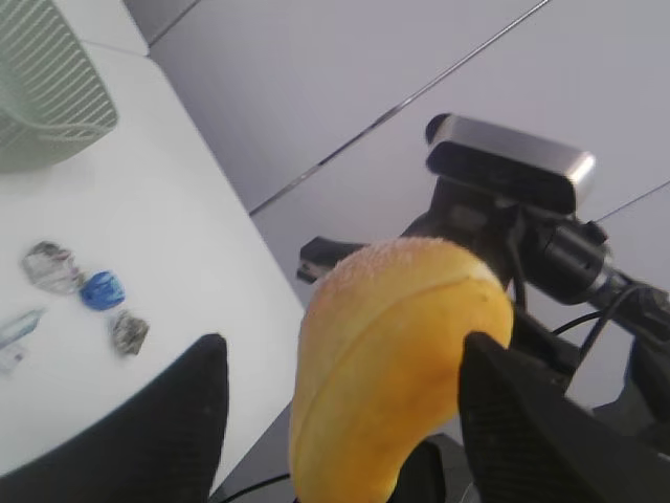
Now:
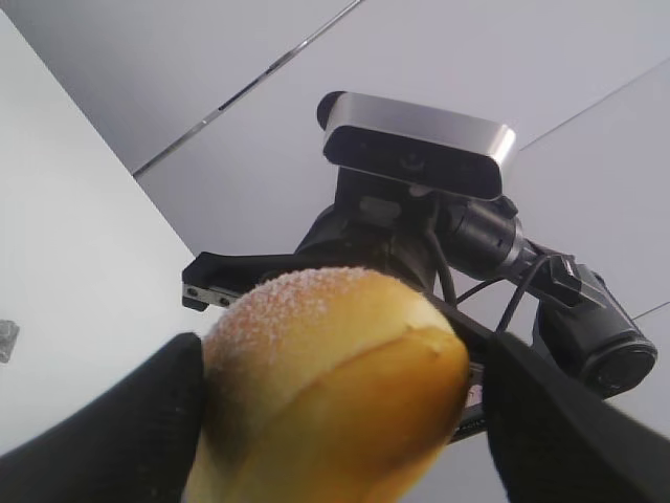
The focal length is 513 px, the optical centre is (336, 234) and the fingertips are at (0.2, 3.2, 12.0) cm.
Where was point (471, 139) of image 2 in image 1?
[553, 161]
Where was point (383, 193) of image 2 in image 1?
[472, 203]
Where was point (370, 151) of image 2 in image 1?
[465, 165]
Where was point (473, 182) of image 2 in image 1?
[551, 198]
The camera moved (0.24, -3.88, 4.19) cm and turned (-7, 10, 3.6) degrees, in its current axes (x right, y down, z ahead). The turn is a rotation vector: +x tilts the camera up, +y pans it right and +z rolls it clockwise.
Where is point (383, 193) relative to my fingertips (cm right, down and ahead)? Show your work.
In image 1: (472, 203)
Lens distortion: small
Corrected for the turn = (472, 203) rotated by (7, -10, -3.6) degrees = (377, 135)
Disparity in y = 135 - 193 = -58 px
Pixels from centre = 135 - 234 = -99 px
Depth = (focal length * move down - pixels from centre * move ahead) / disparity = (513 * (-3.88) - (-99) * 4.19) / (-58) = (-1990.44 - (-414.81)) / (-58) = -1575.63 / (-58) = 27.2 cm
Right of the camera = (x - centre x) * depth / focal length = (383 - 336) * 27.2 / 513 = 2.5 cm
Down from the camera = (y - centre y) * depth / focal length = (193 - 234) * 27.2 / 513 = -2.2 cm
From the fingertips = (right, down, depth) - fingertips = (2.5, -2.2, 27.2) - (0.2, 3.2, 12.0) = (2.3, -5.4, 15.2) cm
Would closing now pinch that exact spot? no
